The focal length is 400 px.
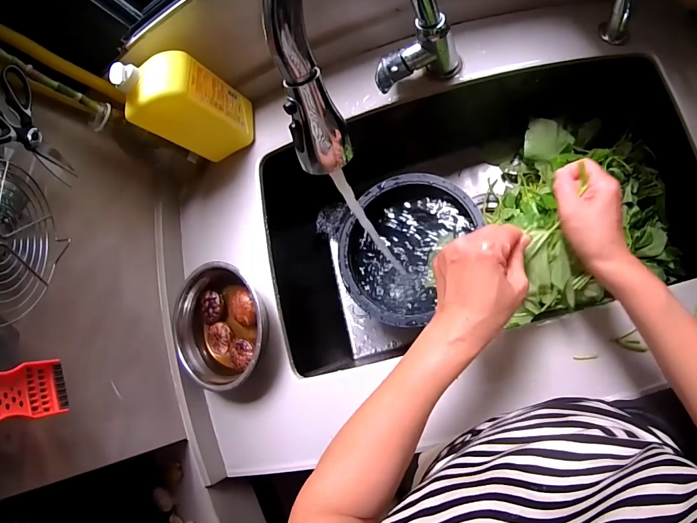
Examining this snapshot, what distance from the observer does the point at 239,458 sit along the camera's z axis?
0.567 metres

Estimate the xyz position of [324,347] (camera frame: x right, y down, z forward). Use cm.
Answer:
(-4.7, 15.1, 71.4)

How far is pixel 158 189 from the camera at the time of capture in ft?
2.087

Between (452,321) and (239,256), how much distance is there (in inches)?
15.69

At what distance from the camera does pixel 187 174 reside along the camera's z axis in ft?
2.144

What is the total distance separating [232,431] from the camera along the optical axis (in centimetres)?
57.4

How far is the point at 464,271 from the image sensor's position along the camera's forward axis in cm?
30.1

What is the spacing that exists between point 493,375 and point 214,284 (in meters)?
0.427

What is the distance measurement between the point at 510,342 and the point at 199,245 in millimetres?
506

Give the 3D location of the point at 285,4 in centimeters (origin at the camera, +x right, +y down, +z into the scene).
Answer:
(-5.5, -16.9, 22.9)

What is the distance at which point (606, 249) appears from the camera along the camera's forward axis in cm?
29.2

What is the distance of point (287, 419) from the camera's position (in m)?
0.539

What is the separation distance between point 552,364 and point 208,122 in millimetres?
568

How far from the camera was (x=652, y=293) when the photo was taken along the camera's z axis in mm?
269

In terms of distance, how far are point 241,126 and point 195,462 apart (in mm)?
508

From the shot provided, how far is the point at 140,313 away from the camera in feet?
1.903

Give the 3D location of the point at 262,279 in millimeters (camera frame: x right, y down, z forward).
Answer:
(-127, 23, 583)
